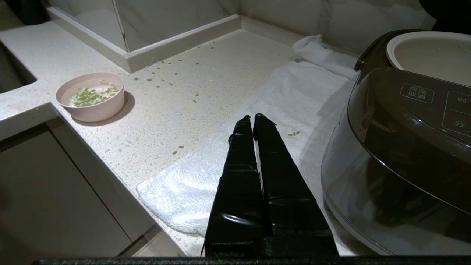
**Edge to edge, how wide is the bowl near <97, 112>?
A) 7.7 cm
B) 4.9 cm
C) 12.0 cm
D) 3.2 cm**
C

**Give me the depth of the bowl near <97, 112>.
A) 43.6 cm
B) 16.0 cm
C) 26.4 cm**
A

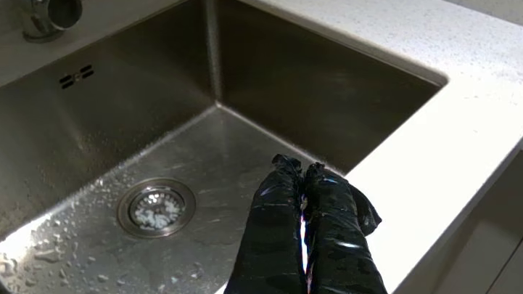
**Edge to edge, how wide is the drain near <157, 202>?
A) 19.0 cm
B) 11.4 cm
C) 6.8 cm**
B

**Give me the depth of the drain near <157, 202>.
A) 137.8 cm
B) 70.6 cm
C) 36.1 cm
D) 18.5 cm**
B

